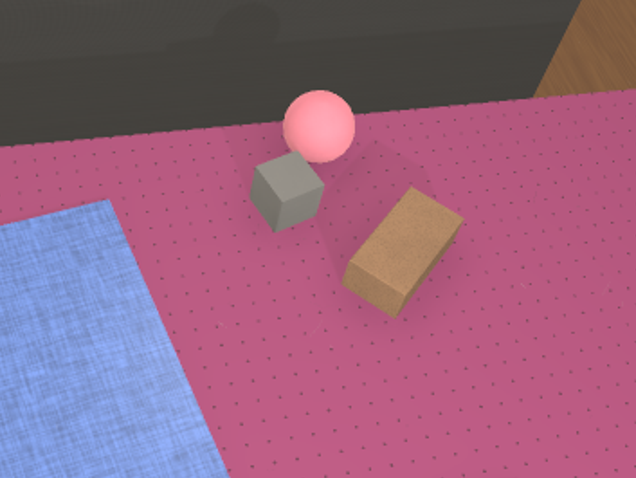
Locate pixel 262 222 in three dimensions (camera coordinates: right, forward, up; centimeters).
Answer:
(-5.0, 93.9, 1.5)

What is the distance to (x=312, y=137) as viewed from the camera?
94.6 centimetres

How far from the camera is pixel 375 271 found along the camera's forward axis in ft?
2.896

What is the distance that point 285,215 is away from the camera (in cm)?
92.1

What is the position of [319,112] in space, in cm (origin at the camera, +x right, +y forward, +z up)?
(0.1, 94.4, 11.3)

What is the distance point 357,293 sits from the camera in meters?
0.909

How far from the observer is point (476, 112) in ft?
3.517

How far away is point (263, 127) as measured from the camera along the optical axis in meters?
1.009

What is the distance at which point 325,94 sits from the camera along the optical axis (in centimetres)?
95.7

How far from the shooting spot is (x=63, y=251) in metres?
0.879
